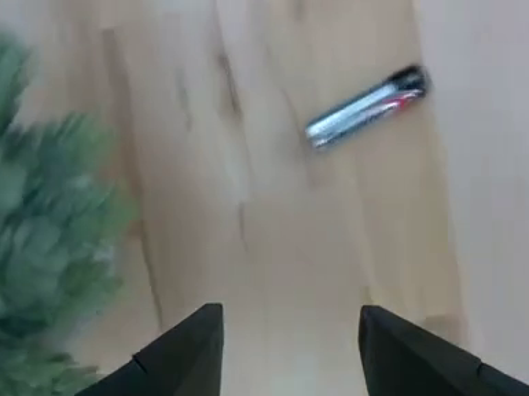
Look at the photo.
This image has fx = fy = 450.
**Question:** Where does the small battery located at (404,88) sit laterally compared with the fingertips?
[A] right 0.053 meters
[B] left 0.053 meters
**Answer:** [A] right 0.053 meters

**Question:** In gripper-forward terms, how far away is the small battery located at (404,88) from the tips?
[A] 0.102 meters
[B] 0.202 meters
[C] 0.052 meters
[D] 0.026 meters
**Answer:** [A] 0.102 meters

